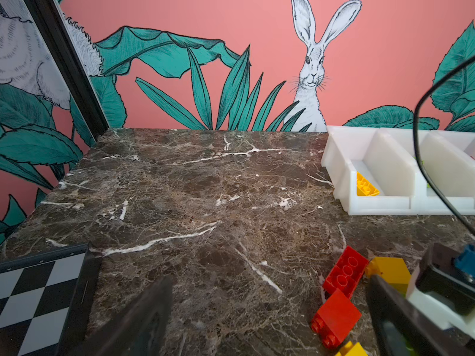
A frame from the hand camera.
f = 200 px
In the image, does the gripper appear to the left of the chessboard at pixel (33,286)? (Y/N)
N
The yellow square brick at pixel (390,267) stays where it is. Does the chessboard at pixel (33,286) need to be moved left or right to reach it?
right
